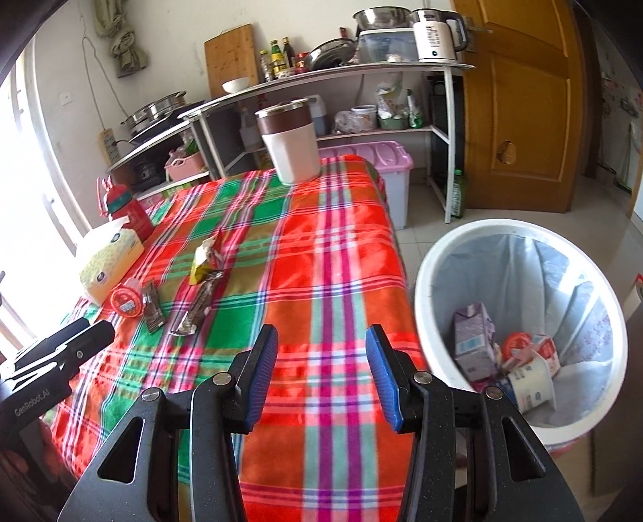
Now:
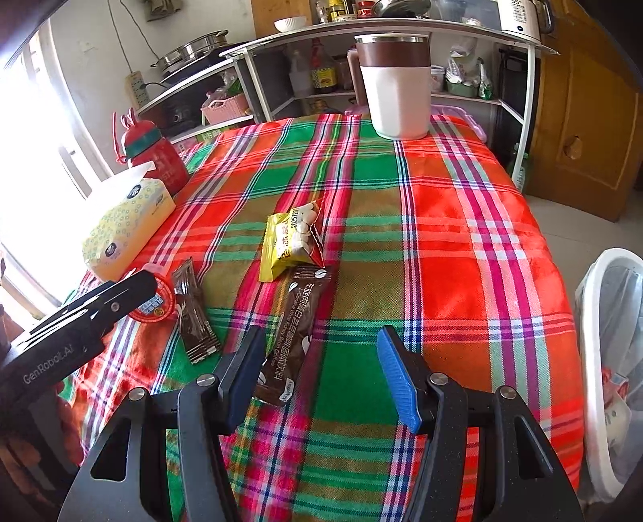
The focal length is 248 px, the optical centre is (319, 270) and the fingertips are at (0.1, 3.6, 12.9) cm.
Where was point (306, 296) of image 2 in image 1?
[209, 287]
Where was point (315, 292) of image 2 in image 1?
[213, 285]
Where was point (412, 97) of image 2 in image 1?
[298, 152]
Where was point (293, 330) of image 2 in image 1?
[200, 304]
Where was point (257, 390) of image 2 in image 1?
[178, 333]
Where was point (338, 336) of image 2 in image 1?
[224, 305]
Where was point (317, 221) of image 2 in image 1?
[216, 245]
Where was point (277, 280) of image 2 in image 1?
[198, 283]
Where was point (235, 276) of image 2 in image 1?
[177, 284]
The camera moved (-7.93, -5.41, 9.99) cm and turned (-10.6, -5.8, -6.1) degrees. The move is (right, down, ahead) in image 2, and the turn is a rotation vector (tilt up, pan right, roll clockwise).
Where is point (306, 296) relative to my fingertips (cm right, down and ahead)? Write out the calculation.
Match in image 1: (209, 287)
Lens distortion: too large to triangulate
Depth ≈ 14.3 cm
Right of the camera = (x - centre x) × depth / focal length = (306 - 319) × 14.3 / 248 = -0.7 cm
Down from the camera = (y - centre y) × depth / focal length = (296 - 270) × 14.3 / 248 = 1.5 cm
Offset = (right, down, depth) - fingertips = (-0.7, 1.5, 14.3) - (0.1, 3.6, 12.9) = (-0.8, -2.1, 1.4) cm
Between the fingers? no
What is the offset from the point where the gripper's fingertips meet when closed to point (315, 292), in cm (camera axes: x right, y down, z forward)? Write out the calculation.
Match in image 1: (213, 285)
Lens distortion: too large to triangulate
Depth ≈ 14.4 cm
Right of the camera = (x - centre x) × depth / focal length = (315 - 319) × 14.4 / 248 = -0.2 cm
Down from the camera = (y - centre y) × depth / focal length = (292 - 270) × 14.4 / 248 = 1.3 cm
Offset = (right, down, depth) - fingertips = (-0.2, 1.3, 14.4) - (0.1, 3.6, 12.9) = (-0.3, -2.3, 1.5) cm
Between the fingers? no
